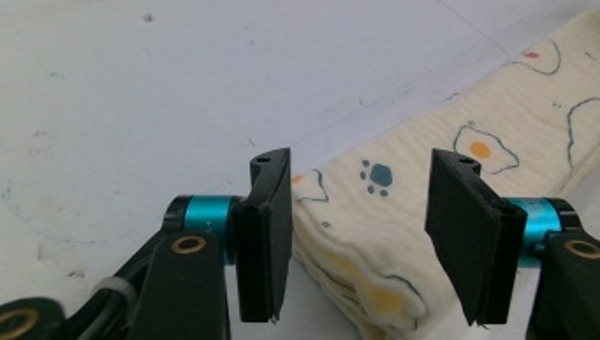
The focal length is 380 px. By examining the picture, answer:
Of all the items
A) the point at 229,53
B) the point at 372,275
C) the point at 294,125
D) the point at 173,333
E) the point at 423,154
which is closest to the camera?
the point at 173,333

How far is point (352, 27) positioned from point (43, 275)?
0.689 ft

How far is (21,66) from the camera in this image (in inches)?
7.25

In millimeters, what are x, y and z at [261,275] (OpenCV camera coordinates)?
(-8, 21, 76)

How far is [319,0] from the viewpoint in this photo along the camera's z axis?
257 mm

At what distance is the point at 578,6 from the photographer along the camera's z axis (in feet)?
1.054

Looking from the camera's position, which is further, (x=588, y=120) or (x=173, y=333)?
(x=588, y=120)

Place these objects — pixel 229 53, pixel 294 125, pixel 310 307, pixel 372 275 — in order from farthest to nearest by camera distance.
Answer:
pixel 229 53, pixel 294 125, pixel 310 307, pixel 372 275

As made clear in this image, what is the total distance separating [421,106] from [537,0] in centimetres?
20.2

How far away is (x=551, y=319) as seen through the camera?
0.065 m

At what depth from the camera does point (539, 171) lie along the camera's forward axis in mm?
166

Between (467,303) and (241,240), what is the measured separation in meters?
0.049

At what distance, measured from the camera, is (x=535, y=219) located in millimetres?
73

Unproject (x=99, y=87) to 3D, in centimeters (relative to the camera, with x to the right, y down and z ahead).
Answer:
(-9.5, -3.9, 18.4)

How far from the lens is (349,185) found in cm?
14.8

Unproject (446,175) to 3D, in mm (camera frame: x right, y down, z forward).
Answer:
(35, 1, 89)

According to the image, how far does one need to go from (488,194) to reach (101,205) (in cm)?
13.7

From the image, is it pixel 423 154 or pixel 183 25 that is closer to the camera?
pixel 423 154

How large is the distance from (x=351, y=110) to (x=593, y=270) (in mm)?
153

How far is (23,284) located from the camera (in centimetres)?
13.1

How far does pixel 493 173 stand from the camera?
6.33 inches

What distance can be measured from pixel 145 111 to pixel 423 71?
0.530 feet

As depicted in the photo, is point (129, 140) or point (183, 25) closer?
point (129, 140)
